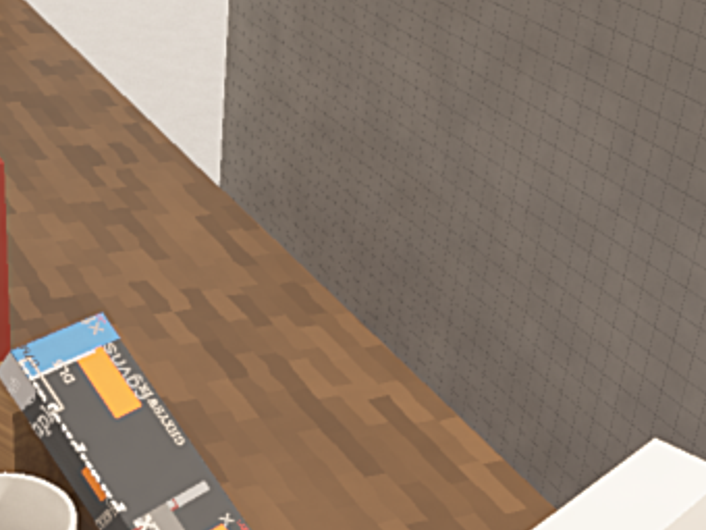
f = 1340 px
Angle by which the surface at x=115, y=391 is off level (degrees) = 35
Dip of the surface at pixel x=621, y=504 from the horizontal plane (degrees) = 0
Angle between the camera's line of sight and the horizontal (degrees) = 26
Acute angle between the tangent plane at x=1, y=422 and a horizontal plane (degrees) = 89
